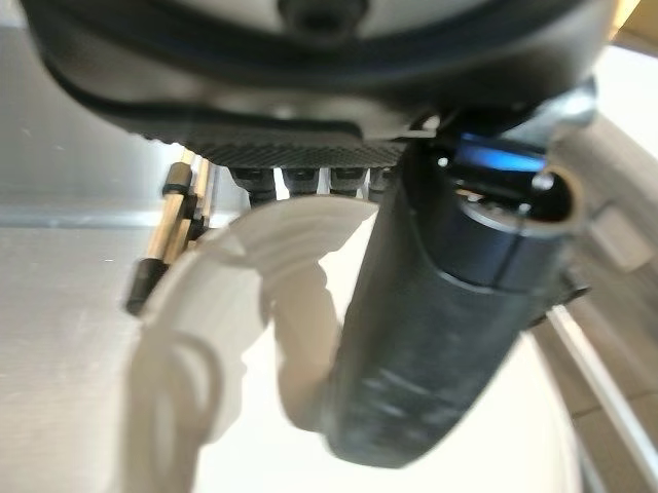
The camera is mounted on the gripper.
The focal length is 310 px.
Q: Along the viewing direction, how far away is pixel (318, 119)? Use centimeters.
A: 5.8 centimeters.
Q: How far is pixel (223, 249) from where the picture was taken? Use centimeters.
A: 11.1 centimeters.
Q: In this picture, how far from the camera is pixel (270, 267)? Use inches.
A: 4.8 inches.
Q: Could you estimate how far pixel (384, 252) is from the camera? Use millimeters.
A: 61 millimeters.
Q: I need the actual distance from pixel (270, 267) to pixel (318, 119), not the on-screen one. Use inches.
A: 2.9 inches.
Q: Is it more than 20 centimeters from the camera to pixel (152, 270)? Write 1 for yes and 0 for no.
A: 0
